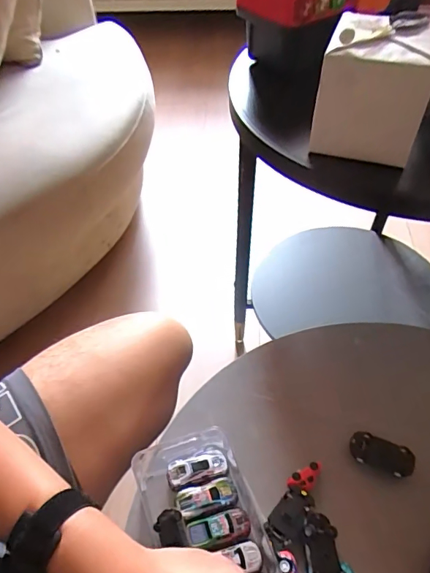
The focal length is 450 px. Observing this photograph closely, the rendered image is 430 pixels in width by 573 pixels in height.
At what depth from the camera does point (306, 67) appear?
67.5cm

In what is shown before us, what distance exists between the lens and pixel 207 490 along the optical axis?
442mm

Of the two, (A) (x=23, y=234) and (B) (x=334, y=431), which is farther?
(A) (x=23, y=234)

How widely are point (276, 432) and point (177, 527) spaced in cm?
15.8

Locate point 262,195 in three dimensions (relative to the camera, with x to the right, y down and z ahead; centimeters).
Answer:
(9.3, -18.0, 91.8)

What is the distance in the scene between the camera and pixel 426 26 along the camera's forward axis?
1.526ft

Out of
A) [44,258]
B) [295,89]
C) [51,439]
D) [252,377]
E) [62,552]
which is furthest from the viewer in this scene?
[44,258]

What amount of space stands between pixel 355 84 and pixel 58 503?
445 millimetres

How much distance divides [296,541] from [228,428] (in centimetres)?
13.6

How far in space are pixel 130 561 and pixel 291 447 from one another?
24.5cm

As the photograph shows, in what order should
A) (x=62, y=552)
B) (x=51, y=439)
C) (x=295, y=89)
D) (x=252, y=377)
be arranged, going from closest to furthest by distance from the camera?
(x=62, y=552)
(x=51, y=439)
(x=252, y=377)
(x=295, y=89)

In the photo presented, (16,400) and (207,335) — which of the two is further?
(207,335)

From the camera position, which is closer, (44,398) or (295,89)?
(44,398)

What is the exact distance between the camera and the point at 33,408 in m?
0.492

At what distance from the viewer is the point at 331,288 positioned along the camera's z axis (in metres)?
1.010

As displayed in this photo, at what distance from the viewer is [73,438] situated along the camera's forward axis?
496 mm

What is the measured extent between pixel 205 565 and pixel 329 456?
0.219 meters

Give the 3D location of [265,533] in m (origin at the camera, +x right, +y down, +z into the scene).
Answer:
(0.049, 0.244, 0.424)

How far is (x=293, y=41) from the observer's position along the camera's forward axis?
0.620 metres

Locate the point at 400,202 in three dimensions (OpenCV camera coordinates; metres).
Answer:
(0.189, -0.085, 0.474)

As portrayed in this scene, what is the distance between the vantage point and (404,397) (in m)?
0.540

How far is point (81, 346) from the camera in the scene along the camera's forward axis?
1.830ft

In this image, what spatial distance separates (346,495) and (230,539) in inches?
5.62
